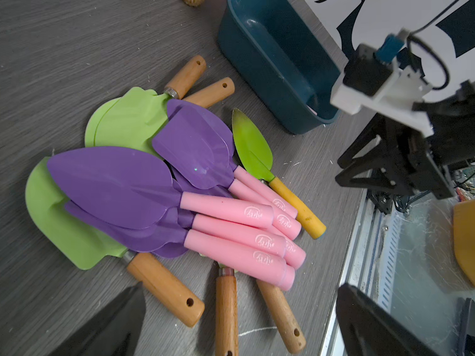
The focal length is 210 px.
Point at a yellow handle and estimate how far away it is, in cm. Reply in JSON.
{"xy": [315, 228], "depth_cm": 28.9}
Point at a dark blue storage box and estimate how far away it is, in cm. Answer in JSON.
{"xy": [267, 42], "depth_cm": 41.3}
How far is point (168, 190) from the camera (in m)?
0.22
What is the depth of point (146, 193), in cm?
20.7
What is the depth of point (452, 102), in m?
0.18
